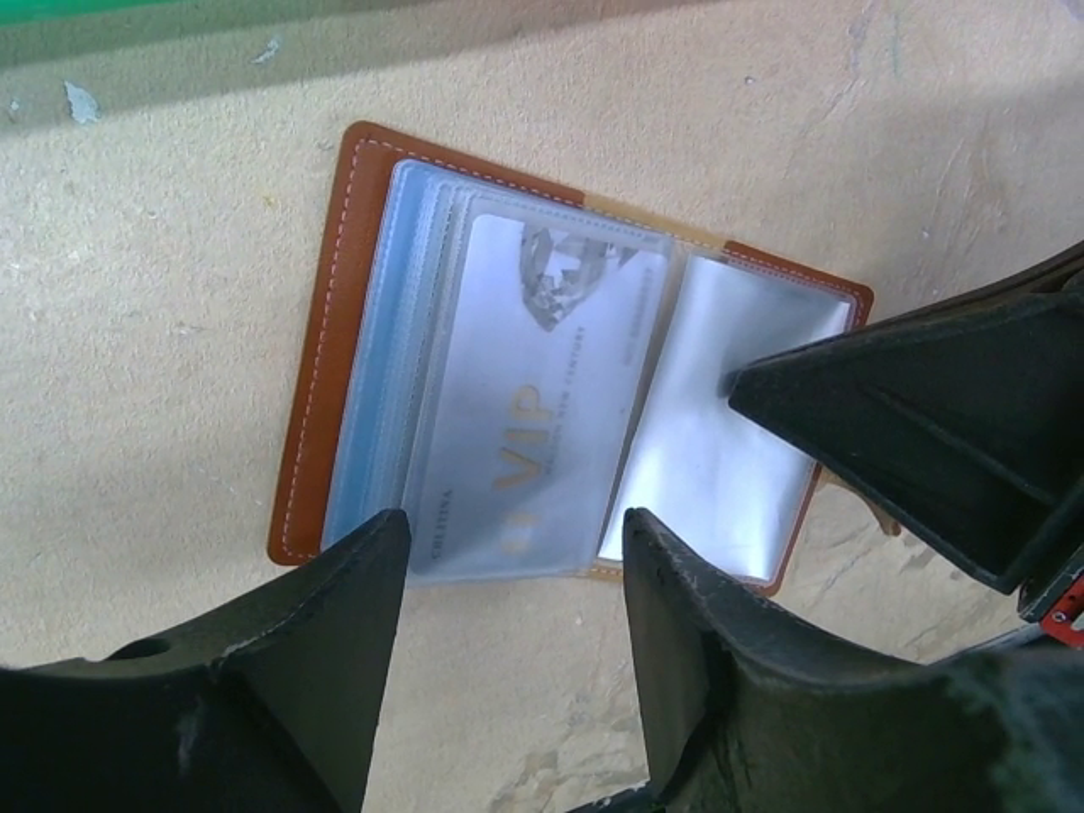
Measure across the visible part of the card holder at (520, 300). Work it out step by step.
Actual size: about 10.0 cm
Opposite edges: (527, 575), (611, 202)
Size in the image = sqrt((611 - 527)^2 + (575 - 202)^2) = 382 px
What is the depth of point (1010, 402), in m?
0.14
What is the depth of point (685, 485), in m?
0.20
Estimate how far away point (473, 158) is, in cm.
15.4
